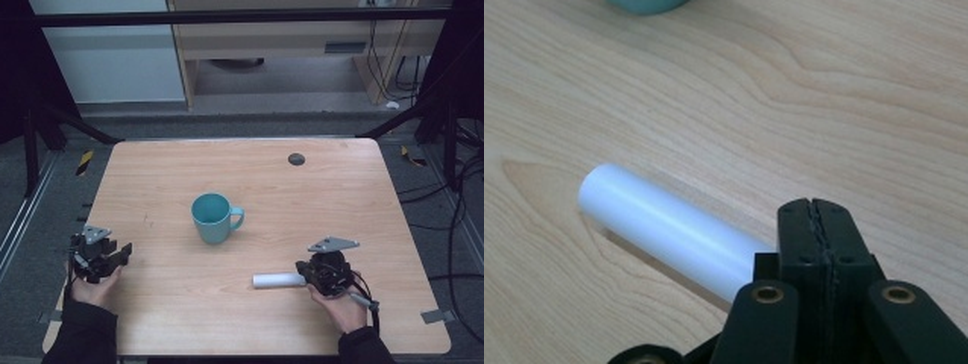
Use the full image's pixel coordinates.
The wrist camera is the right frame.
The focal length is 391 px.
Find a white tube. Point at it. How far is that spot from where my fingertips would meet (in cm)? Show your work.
Where the fingertips would meet: at (808, 228), depth ≈ 11.2 cm
White tube: at (662, 228), depth ≈ 14.8 cm
Ahead = object depth - fingertip depth = 14.8 - 11.2 = 3.6 cm
Right of the fingertips ≈ -5.2 cm
Down from the fingertips ≈ 0.2 cm
Straight-line distance = sqrt(ahead^2 + right^2 + down^2) = sqrt(3.6^2 + (-5.2)^2 + 0.2^2) = 6.3 cm
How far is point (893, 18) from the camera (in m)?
0.21
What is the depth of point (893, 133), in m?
0.18
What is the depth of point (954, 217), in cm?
15.6
